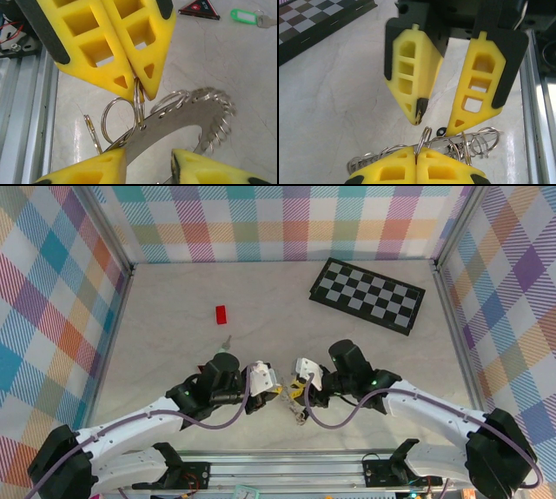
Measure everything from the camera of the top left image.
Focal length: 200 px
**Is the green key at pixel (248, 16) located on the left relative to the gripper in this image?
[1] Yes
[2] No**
2

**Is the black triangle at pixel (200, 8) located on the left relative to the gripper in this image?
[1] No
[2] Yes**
1

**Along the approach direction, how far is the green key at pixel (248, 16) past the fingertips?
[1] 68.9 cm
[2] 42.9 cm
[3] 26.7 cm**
3

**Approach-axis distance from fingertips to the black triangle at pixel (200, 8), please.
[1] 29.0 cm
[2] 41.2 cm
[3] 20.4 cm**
1

